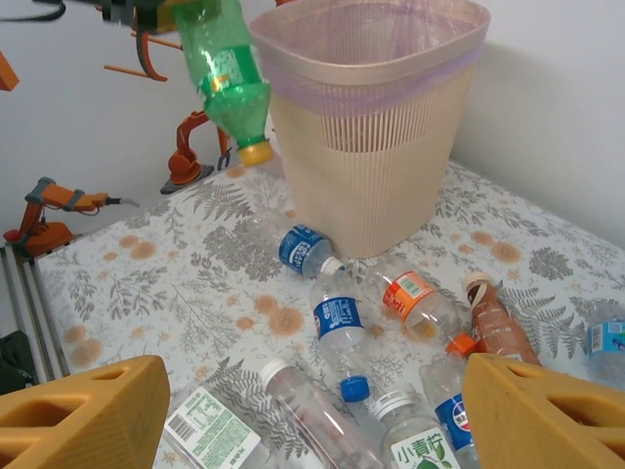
### Someone named the side of the bottle seen at 216,38 that the blue label seen at 452,414 is on and got it wrong. Which side did they name, right or left?
left

### Taking x to grow rightward, would the offset dx = x_object - x_centre for the blue label seen at 452,414 be negative or positive?
positive

### A robot must reject the incorrect claim about distance to the camera. Which does it reject: the orange label seen at 408,288 is nearer or the bottle seen at 216,38 is nearer?
the orange label is nearer

### Sorting items by how far they are from the camera, closest first, does the orange label seen at 408,288 come after the bottle seen at 216,38?
yes

### If you crop this photo from the top edge downward, is the bottle seen at 216,38 the last of the two to be cut away, compared with the orange label seen at 408,288?
no

### Would a line sliding down from the top of the photo reach the orange label seen at 408,288 before the bottle seen at 216,38?
no

